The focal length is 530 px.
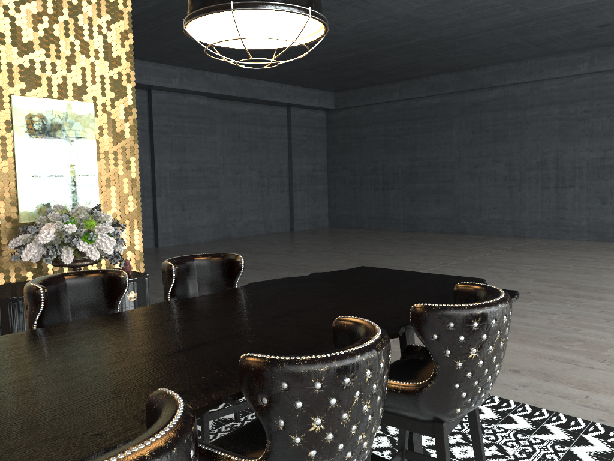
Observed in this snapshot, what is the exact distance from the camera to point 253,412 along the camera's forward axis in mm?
3532

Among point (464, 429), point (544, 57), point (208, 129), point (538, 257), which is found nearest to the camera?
point (464, 429)

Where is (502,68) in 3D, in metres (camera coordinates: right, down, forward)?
(4.86, -3.91, 13.25)

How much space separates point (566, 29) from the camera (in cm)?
1024

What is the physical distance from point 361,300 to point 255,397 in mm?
1421

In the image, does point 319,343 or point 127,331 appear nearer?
point 319,343

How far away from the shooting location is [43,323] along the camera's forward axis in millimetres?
2449

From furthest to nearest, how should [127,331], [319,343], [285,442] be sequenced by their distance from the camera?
[127,331] → [319,343] → [285,442]

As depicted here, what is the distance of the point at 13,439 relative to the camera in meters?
1.28

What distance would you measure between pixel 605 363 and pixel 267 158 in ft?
40.9

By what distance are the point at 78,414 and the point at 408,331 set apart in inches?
62.8

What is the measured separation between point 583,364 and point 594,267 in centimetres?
520

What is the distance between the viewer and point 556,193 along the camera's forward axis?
12.8 meters

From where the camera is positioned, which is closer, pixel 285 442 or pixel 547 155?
pixel 285 442

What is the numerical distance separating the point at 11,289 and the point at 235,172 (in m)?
11.0

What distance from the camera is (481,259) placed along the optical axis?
32.9 ft

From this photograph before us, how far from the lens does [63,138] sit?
188 inches

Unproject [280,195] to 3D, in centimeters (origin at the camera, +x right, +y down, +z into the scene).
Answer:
(-80, -91, 1631)

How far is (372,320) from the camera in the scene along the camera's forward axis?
2284 millimetres

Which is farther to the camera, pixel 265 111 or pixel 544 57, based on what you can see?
pixel 265 111

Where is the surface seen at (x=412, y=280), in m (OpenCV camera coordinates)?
(0.64, 0.33, 3.19)

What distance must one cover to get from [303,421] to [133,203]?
14.6ft

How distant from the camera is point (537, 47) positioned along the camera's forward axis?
11608 mm
